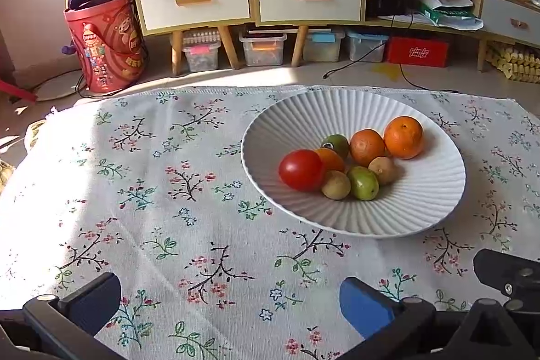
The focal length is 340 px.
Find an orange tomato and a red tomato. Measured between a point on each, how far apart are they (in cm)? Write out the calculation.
Orange tomato: pixel (331, 159), depth ≈ 29.5 cm
Red tomato: pixel (303, 168), depth ≈ 26.9 cm
Offset across the image ≈ 3.3 cm
Depth offset = 29.5 - 26.9 = 2.6 cm
Straight-line distance = sqrt(offset across the image^2 + depth offset^2) = sqrt(3.3^2 + 2.6^2) = 4.2 cm
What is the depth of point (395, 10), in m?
1.014
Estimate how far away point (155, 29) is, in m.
1.056
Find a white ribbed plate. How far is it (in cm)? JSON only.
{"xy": [428, 190], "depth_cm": 26.7}
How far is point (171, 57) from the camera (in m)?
1.293
